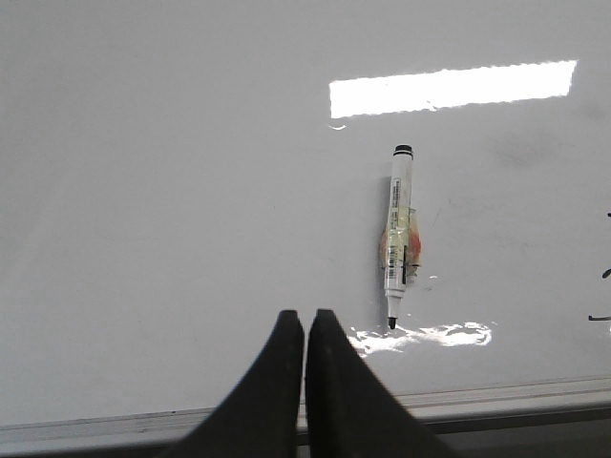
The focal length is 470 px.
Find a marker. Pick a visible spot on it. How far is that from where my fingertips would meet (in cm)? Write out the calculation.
Where the fingertips would meet: pixel (304, 343), depth: about 11.6 cm
Marker: pixel (397, 223), depth: about 34.1 cm
Forward = object depth - fingertip depth = 34.1 - 11.6 = 22.5 cm
Right of the fingertips: about 6.7 cm
Down from the fingertips: about -2.3 cm
Distance = sqrt(forward^2 + right^2 + down^2) = sqrt(22.5^2 + 6.7^2 + (-2.3)^2) = 23.6 cm
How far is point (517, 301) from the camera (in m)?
0.34
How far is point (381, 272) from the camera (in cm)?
35.3
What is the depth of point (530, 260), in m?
0.36
